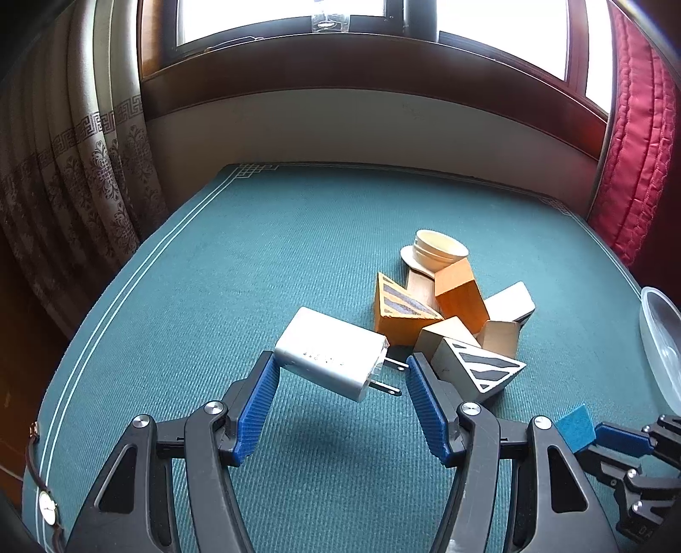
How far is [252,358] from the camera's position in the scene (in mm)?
164

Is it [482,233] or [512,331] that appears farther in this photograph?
[482,233]

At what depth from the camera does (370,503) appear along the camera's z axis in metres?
0.099

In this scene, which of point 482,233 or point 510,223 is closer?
point 482,233

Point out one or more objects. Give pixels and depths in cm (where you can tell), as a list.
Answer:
- white charger plug (332,357): 10.6 cm
- cream cup (439,251): 19.9 cm
- blue block (575,425)
- clear plastic container (660,340)

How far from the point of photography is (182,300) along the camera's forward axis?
200 mm

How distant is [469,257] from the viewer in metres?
0.251

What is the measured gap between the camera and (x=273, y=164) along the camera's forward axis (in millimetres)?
457

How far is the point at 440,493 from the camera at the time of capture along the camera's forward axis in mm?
100

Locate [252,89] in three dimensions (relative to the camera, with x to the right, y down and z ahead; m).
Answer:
(-0.163, -0.368, 0.361)

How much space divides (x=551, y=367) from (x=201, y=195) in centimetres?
49.9

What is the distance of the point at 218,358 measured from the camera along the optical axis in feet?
0.531

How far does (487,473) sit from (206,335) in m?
0.189

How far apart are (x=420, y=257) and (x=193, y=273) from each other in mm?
212

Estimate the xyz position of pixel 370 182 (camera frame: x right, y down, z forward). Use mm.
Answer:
(46, -168, 390)

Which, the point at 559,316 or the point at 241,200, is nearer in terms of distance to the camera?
the point at 559,316

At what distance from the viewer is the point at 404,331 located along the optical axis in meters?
0.161

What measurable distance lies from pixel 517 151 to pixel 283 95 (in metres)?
0.476
